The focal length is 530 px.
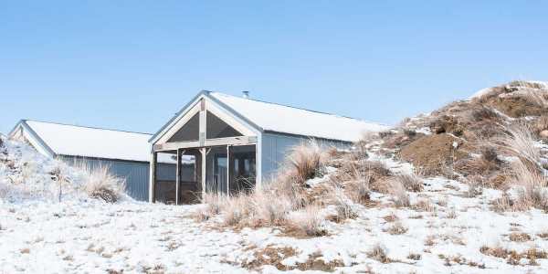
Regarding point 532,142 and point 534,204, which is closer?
point 534,204

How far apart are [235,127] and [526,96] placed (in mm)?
11492

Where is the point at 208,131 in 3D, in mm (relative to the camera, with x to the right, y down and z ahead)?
(-2785, -253, 22641)

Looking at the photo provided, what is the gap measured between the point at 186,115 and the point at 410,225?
57.2 feet

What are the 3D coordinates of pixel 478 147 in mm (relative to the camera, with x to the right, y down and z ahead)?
(3875, 199, 10078)

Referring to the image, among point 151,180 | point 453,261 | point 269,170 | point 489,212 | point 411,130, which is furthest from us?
point 151,180

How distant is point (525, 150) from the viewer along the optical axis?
927 cm

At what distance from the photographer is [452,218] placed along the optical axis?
726cm

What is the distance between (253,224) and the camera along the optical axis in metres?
8.34

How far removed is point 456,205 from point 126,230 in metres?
5.29

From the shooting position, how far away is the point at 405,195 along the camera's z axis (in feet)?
27.1

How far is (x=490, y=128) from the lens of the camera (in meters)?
10.8

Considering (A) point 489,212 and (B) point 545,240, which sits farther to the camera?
(A) point 489,212

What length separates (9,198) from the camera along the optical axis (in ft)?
39.1

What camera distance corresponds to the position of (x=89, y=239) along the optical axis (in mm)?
8305

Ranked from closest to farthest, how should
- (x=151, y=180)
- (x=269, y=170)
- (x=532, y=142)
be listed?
(x=532, y=142) → (x=269, y=170) → (x=151, y=180)

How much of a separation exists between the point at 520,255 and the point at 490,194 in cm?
271

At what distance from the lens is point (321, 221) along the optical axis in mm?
7559

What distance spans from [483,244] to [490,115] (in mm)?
5955

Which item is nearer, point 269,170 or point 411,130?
point 411,130

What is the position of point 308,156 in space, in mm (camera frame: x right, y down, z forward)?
(687, 394, 10648)

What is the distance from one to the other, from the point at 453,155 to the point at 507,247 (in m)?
4.38

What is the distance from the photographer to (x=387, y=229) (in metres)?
7.03
